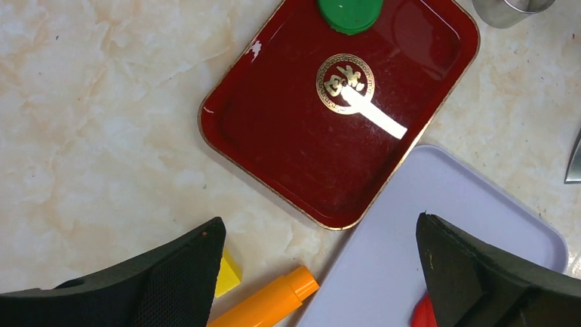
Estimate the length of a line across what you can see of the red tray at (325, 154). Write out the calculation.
Physical size ≈ 16.8 cm
Opposite edges: (264, 25), (419, 136)
Apparent size = sqrt((419 - 264)^2 + (136 - 25)^2) = 191 px
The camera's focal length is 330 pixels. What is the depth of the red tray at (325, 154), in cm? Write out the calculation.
Depth = focal length * physical size / apparent size = 330 * 16.8 / 191 = 29.0 cm
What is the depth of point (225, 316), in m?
0.275
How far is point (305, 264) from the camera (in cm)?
30.6
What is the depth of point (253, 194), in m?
0.296
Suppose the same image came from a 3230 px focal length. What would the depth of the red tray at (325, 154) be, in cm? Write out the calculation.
Depth = focal length * physical size / apparent size = 3230 * 16.8 / 191 = 284.1 cm
